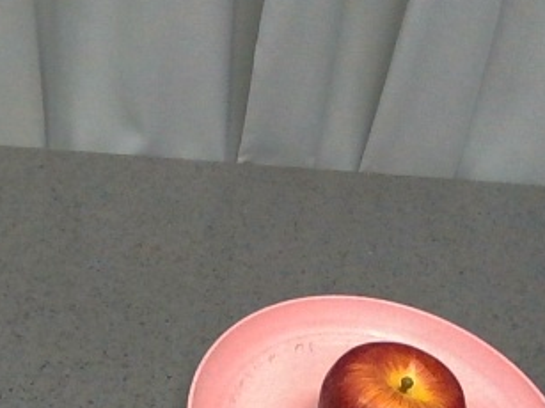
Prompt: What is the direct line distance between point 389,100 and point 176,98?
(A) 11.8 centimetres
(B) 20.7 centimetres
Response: B

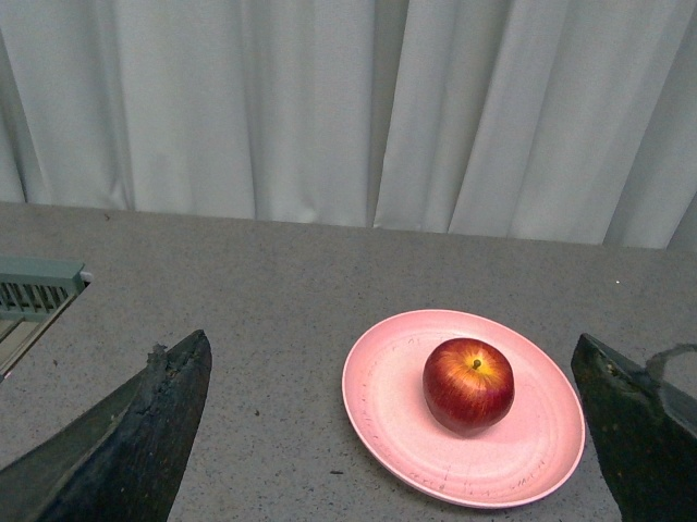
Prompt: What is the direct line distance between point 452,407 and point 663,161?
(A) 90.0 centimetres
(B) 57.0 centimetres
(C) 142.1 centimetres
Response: B

